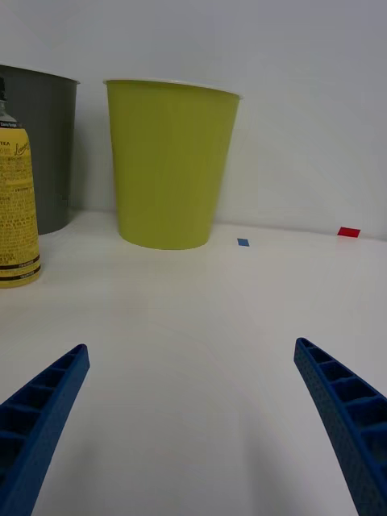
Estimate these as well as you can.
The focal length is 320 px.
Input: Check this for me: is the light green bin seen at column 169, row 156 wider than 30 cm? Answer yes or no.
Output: no
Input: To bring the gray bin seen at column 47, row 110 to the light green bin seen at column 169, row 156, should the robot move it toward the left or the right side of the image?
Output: right
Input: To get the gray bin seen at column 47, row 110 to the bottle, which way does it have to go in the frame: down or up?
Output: down
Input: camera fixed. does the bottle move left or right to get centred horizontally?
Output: right
